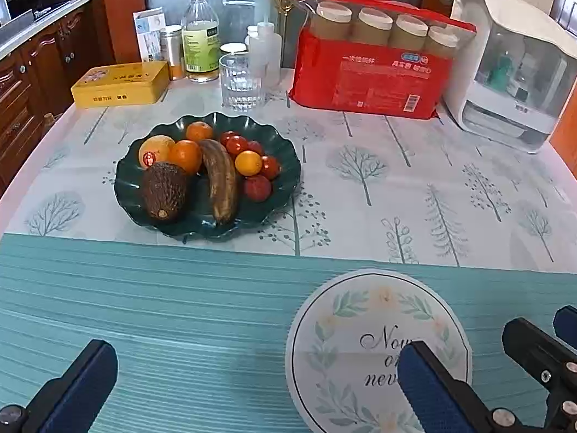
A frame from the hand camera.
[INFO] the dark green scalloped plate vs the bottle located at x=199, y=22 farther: the bottle
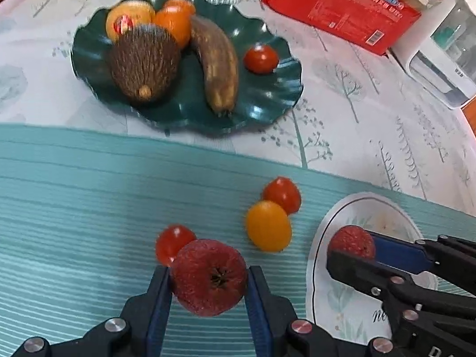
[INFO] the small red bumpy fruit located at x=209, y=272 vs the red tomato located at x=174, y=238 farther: the red tomato
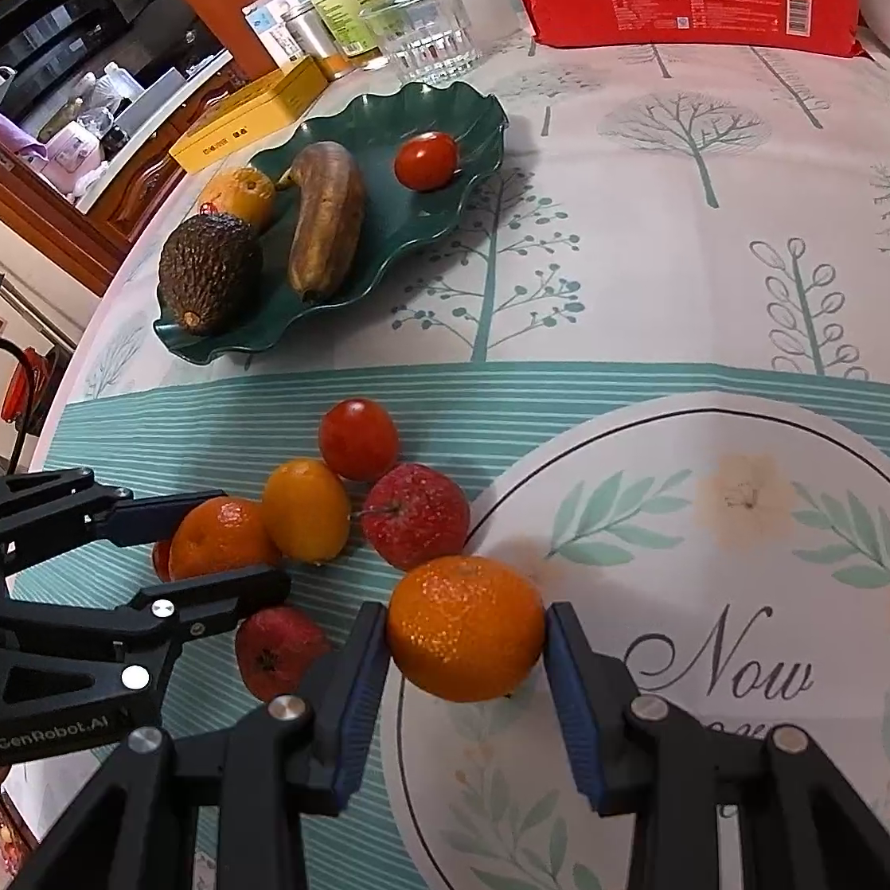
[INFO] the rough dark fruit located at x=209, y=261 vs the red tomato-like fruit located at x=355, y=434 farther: the rough dark fruit
